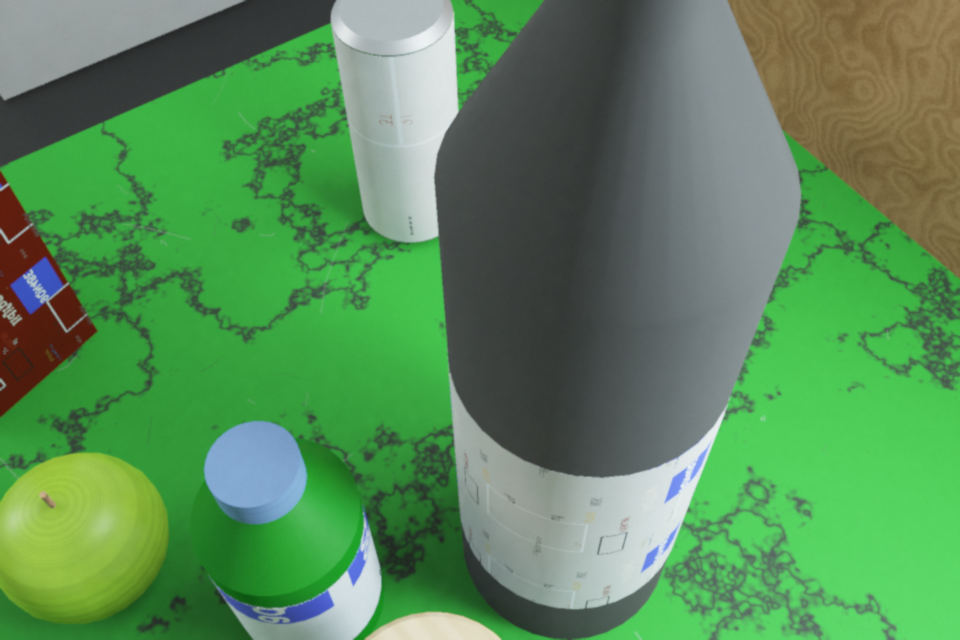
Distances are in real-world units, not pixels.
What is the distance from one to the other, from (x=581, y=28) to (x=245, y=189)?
38.8cm

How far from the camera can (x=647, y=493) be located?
295mm

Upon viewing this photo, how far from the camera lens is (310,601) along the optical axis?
34.3 cm

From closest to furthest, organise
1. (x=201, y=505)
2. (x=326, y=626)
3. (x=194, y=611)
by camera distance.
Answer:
1. (x=201, y=505)
2. (x=326, y=626)
3. (x=194, y=611)

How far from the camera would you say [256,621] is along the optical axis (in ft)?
1.173

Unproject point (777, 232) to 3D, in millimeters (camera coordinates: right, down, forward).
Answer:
(67, -20, 223)

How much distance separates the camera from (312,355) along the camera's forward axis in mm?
488

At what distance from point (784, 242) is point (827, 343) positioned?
281 mm

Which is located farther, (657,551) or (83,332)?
(83,332)

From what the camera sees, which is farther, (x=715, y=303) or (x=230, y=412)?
(x=230, y=412)

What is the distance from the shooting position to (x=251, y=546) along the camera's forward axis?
323 mm

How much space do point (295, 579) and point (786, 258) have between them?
1.024ft

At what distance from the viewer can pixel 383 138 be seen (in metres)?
0.459

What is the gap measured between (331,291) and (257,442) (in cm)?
19.9

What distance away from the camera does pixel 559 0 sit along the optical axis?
19.7 centimetres

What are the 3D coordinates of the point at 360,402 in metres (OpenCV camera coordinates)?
(-0.057, 0.039, 0.473)

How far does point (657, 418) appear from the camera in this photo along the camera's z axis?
0.255 metres
